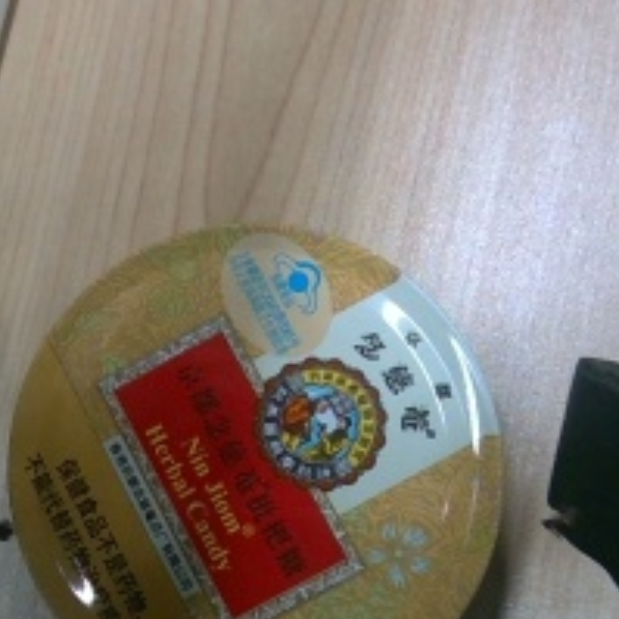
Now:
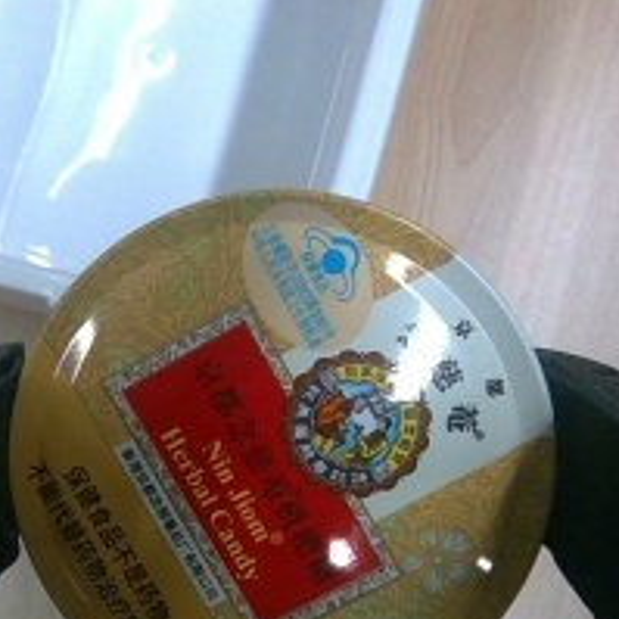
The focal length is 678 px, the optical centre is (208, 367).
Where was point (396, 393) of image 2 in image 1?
moved
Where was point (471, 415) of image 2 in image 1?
moved
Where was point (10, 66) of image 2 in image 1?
out of view
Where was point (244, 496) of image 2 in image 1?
moved
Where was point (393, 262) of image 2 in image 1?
moved
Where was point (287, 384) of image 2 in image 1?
moved
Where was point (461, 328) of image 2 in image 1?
moved
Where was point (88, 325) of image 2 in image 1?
moved
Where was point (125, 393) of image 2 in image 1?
moved
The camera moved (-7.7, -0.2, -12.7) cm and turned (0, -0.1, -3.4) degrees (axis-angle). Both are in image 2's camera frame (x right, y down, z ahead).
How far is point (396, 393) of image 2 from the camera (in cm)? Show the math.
Match in image 1: it moved, so can't triangulate
Depth by eye ≈ 8.1 cm
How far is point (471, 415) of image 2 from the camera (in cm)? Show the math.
Match in image 1: it moved, so can't triangulate
Depth by eye ≈ 8.2 cm
